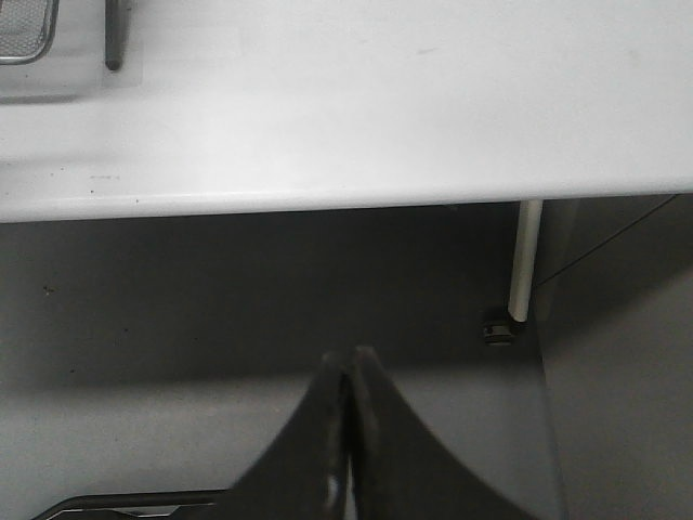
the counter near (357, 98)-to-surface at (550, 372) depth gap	21.3 inches
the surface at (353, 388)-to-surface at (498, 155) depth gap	12.1 inches
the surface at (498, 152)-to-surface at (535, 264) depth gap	22.6 inches
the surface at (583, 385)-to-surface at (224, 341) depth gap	10.9 inches
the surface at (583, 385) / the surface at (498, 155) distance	21.7 inches
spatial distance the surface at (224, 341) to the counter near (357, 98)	30.9 inches
